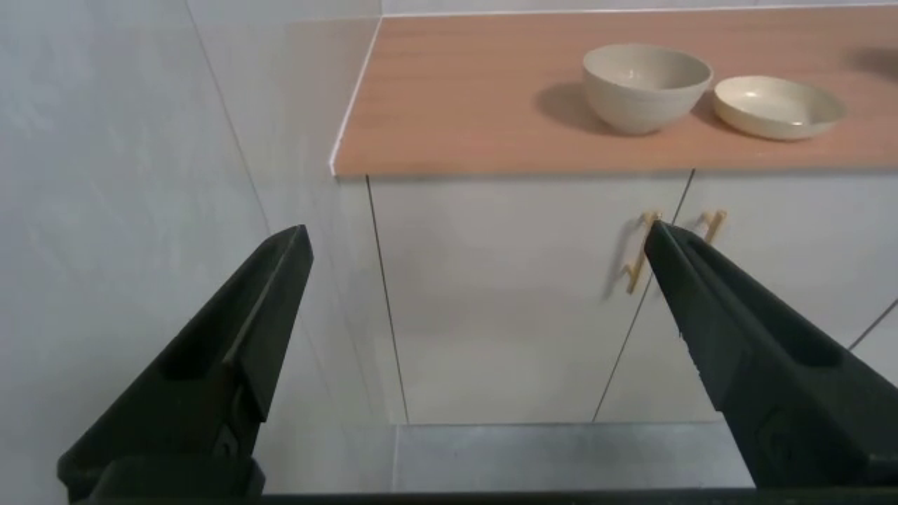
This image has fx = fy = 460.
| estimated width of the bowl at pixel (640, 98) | 12.2cm. |
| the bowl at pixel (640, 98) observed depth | 48.0cm. |
